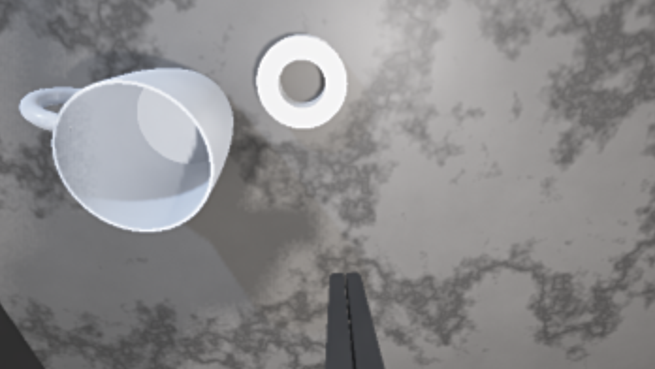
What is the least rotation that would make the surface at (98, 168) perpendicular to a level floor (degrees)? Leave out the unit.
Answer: 3
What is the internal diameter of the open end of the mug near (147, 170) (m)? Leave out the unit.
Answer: 0.081
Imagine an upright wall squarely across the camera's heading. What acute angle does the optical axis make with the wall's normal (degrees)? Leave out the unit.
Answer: 67
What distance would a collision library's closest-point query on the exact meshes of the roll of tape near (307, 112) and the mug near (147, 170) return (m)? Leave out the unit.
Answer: 0.023
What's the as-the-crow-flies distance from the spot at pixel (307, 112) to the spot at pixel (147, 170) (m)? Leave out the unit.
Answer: 0.118
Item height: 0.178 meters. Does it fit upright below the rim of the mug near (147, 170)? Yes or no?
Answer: No
